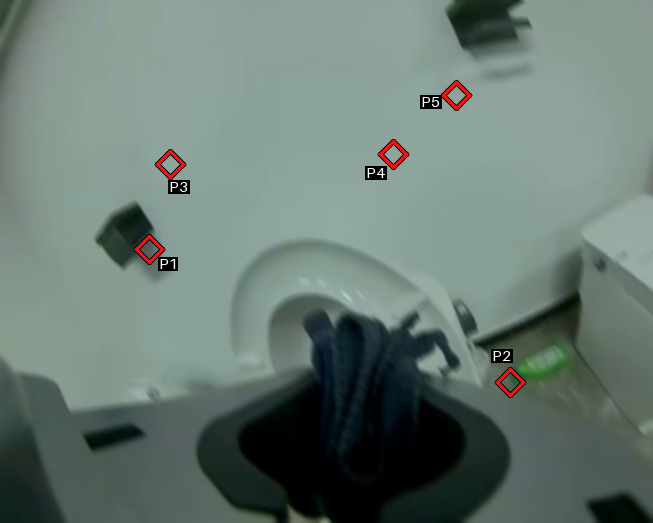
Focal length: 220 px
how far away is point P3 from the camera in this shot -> 52.1 centimetres
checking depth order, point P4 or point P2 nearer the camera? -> point P4
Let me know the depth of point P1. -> 66.3 centimetres
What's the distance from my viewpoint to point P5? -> 37.2 centimetres
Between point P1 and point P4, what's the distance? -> 81.1 centimetres
